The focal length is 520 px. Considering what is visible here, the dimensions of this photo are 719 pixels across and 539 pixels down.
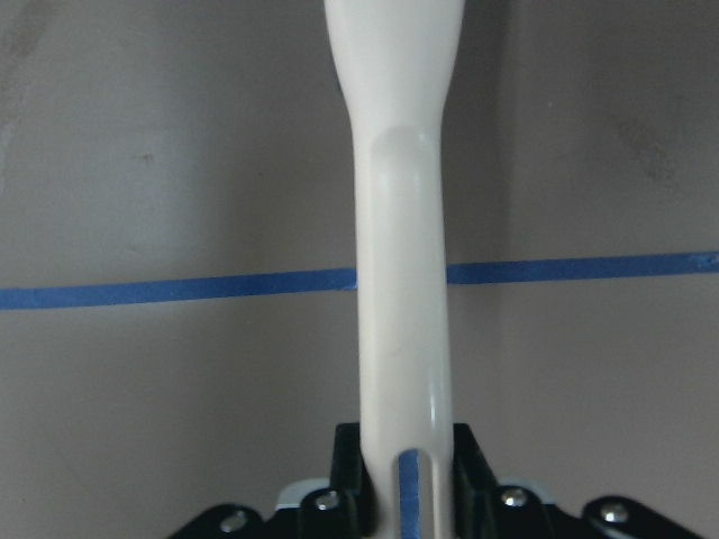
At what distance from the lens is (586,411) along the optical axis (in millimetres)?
254

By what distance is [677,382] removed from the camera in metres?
0.249

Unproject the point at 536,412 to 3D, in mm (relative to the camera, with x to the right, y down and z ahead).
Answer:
(85, 69, 254)

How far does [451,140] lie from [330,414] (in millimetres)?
140

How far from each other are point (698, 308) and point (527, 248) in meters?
0.086

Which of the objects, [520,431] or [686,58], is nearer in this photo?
[686,58]

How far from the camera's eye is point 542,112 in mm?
213

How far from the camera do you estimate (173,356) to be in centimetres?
24.5

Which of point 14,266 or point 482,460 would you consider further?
point 14,266

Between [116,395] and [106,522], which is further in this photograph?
[106,522]

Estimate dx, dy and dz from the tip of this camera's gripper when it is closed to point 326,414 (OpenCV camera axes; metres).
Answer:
(-0.030, 0.012, 0.094)

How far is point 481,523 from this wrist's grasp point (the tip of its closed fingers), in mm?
45

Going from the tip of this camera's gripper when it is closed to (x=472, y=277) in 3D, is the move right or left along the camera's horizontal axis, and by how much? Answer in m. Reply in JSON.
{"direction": "right", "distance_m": 0.037}

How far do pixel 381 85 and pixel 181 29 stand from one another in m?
0.111

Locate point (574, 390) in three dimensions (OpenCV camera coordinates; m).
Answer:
(0.102, 0.057, 0.250)

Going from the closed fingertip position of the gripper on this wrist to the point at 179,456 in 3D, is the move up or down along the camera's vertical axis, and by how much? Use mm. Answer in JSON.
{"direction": "down", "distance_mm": 35}

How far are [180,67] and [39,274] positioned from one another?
113mm

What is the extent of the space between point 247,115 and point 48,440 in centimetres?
19.0

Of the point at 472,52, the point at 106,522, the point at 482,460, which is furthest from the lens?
the point at 106,522

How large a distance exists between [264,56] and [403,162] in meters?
0.105

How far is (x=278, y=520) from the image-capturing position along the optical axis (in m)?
0.114

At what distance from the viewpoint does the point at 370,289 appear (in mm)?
134

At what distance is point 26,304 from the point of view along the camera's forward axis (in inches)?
9.37

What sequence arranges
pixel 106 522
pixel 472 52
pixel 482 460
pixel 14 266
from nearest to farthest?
pixel 482 460 < pixel 472 52 < pixel 14 266 < pixel 106 522

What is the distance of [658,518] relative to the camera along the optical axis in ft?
0.339

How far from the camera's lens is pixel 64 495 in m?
0.269

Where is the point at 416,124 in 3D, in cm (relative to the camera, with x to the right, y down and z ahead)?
(1.4, -3.9, 13.7)
